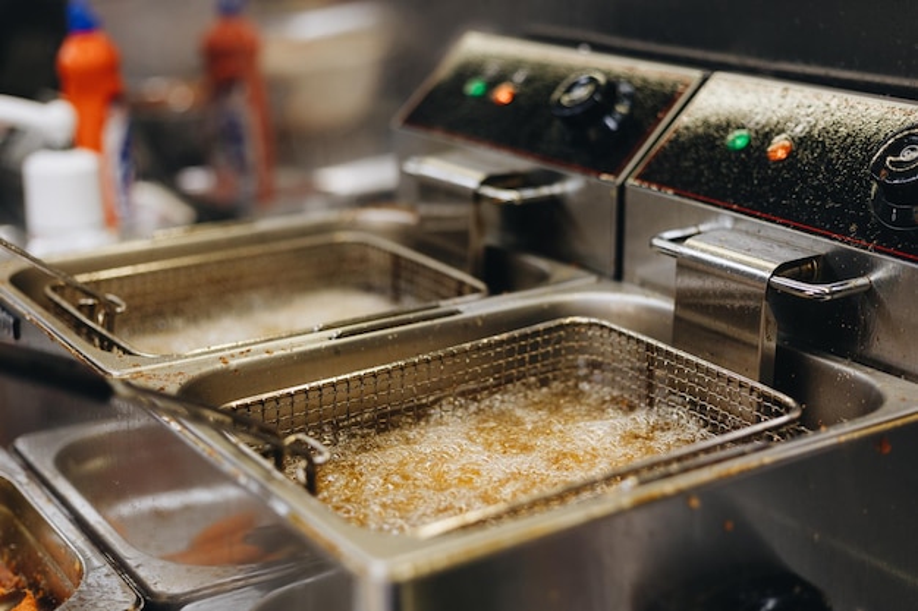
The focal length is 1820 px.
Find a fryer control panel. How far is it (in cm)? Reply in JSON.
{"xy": [549, 103], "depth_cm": 118.1}
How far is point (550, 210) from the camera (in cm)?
116.5
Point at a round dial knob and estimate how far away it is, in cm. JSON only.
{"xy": [593, 103], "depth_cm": 112.0}
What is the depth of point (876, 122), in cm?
100.2
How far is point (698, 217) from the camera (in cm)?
105.8
